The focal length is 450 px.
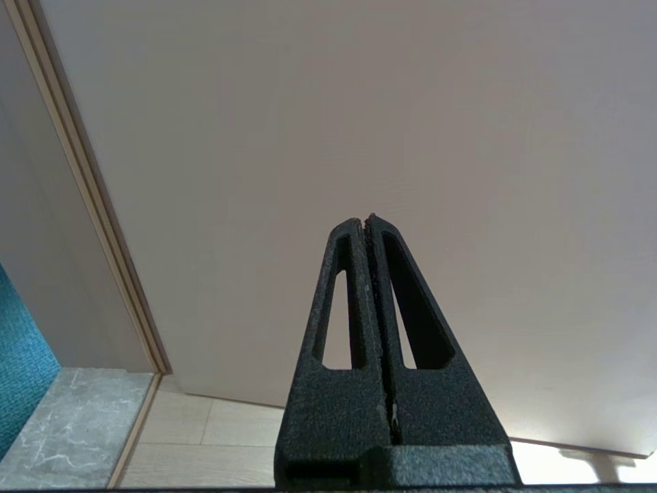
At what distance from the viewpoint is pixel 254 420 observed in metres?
0.92

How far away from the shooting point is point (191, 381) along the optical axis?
3.083 feet

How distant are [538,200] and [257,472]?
2.236 ft

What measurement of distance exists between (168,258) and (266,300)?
0.18m

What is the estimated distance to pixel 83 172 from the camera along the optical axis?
26.77 inches

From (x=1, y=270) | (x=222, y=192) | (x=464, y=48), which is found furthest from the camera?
(x=1, y=270)

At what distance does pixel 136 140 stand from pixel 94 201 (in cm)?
15.8

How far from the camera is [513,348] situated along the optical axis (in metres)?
0.73

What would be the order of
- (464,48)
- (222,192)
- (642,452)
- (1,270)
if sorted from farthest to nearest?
(1,270), (642,452), (222,192), (464,48)

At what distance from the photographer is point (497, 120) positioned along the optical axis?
523mm

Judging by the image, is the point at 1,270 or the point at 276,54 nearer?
the point at 276,54

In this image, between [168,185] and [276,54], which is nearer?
[276,54]

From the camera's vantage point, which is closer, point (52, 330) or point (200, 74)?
point (200, 74)

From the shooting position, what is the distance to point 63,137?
0.65 meters

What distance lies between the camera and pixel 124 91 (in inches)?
22.88

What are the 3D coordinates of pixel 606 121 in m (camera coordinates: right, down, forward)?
(0.311, -0.140, 0.503)

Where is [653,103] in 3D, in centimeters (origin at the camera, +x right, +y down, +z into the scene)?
(35.0, -15.4, 48.6)

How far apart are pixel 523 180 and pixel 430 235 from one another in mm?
138

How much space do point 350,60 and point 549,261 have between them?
0.38 metres

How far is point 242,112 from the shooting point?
57.0cm

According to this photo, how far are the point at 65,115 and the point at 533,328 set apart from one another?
2.497 feet

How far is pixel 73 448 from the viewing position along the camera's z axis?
85.8 centimetres

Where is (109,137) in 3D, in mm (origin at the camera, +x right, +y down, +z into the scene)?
(-310, -154, 626)
